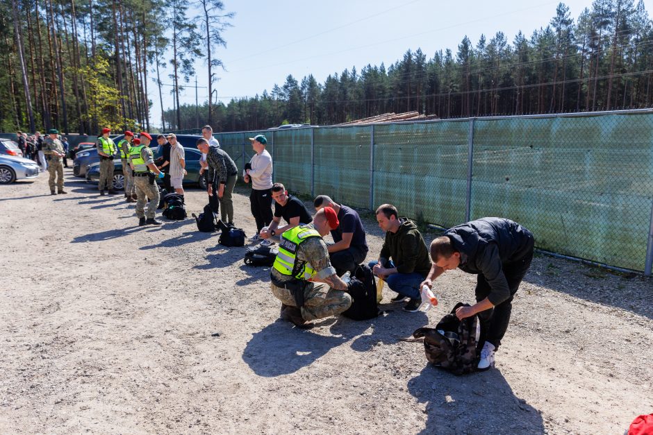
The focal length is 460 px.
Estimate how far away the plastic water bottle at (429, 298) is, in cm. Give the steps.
Edge pixels: (426, 285), (426, 311)
Actual size ≈ 21.1 cm
Apparent size = 311 - 285 = 26 px
Distance from the camera = focal length × actual size / apparent size = 460 × 21.1 / 26 = 373.3 cm
